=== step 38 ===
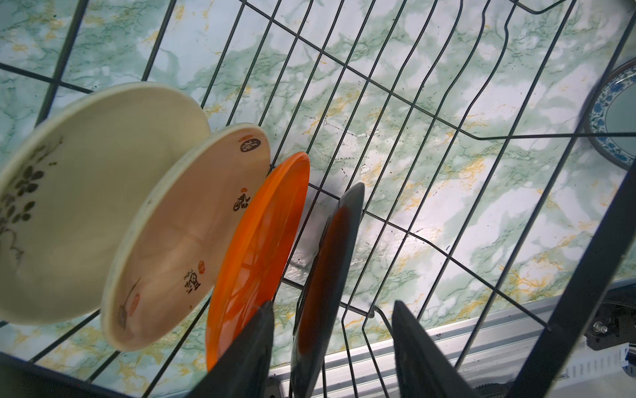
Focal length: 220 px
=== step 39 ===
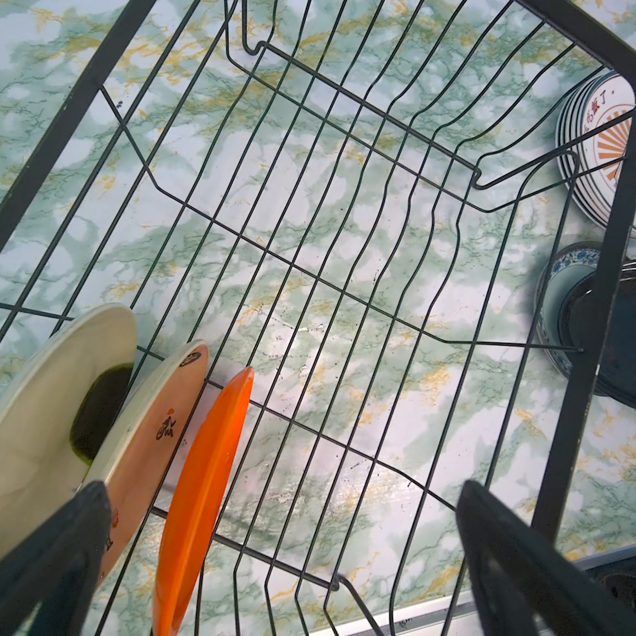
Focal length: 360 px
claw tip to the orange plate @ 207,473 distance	9.7 cm
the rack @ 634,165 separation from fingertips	30.5 cm
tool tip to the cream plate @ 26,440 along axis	7.8 cm
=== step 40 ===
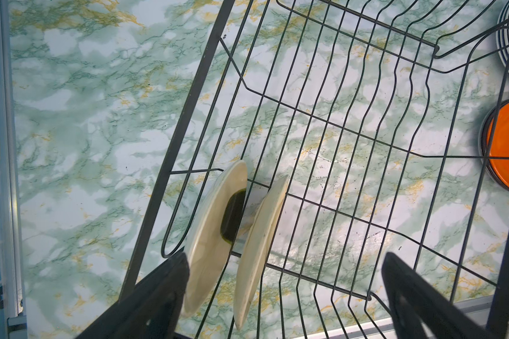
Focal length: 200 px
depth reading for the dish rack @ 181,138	16.7 cm
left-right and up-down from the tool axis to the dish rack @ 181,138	Left: 8.5 cm / up: 2.1 cm
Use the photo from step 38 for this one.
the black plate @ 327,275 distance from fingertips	2.4 cm
